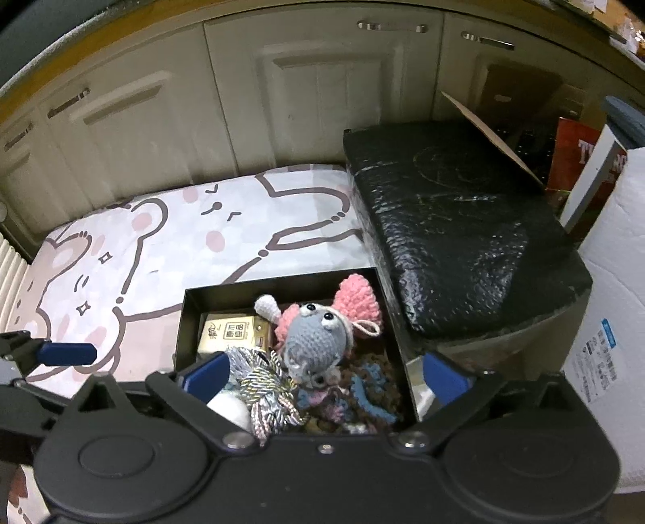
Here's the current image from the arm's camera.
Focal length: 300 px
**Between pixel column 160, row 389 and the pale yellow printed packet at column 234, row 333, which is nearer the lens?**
Should be pixel column 160, row 389.

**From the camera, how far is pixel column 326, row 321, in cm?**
Its depth is about 22.6 cm.

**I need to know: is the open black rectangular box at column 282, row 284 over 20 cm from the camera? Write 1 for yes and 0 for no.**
1

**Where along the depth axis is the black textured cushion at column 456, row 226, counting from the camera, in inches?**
I'd estimate 11.8 in.

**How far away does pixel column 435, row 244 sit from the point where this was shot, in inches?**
Estimated at 11.5 in.

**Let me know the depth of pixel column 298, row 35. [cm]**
The camera is 31.4 cm from pixel column 298, row 35.

